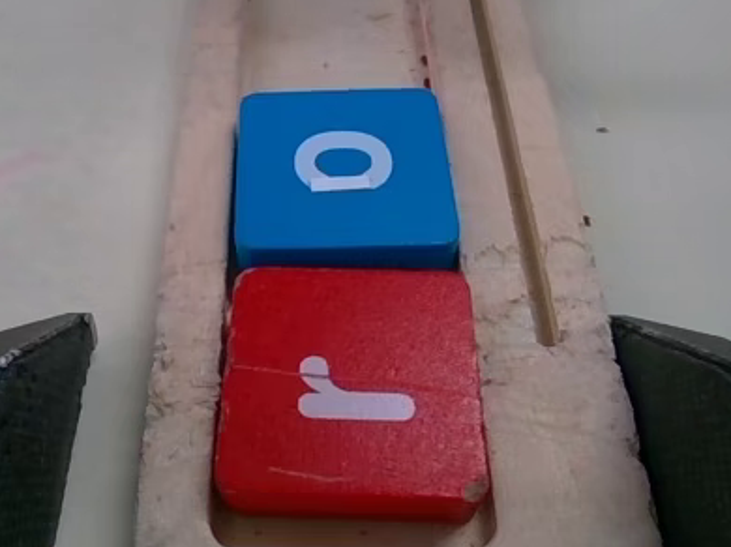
Q1. Give the depth of the spot at (x=559, y=240) relative to the camera.
A1. 11.2 cm.

Q2. Say the depth of the spot at (x=518, y=448).
A2. About 9.4 cm from the camera.

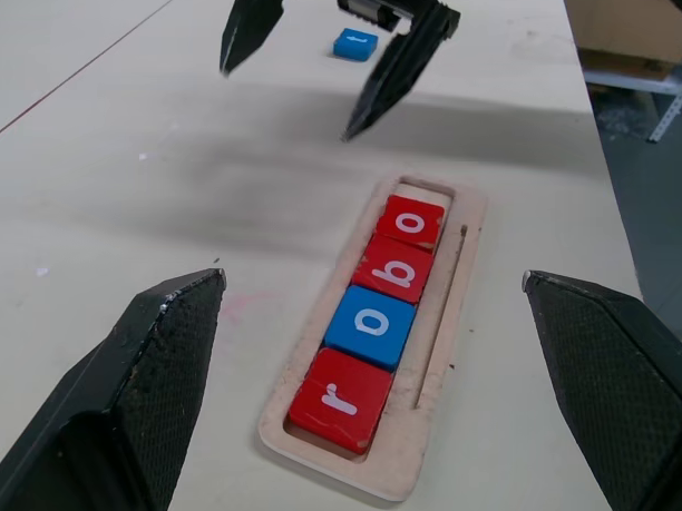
Q3. Give the depth of the spot at (x=586, y=192) relative to the camera.
A3. 26.6 cm.

Q4. Say the depth of the spot at (x=274, y=139).
A4. About 28.2 cm from the camera.

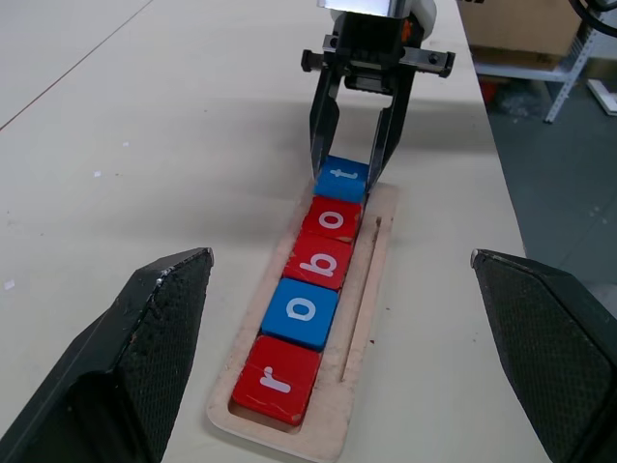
Q5. Give the depth of the spot at (x=257, y=431) relative to the camera.
A5. 15.5 cm.

Q6. Say the depth of the spot at (x=76, y=243).
A6. About 22.1 cm from the camera.

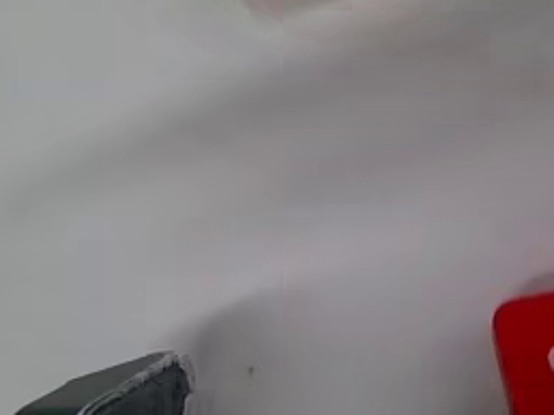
Q7. Give the depth of the spot at (x=329, y=201) relative to the camera.
A7. 11.0 cm.

Q8. Say the depth of the spot at (x=200, y=188).
A8. About 11.4 cm from the camera.

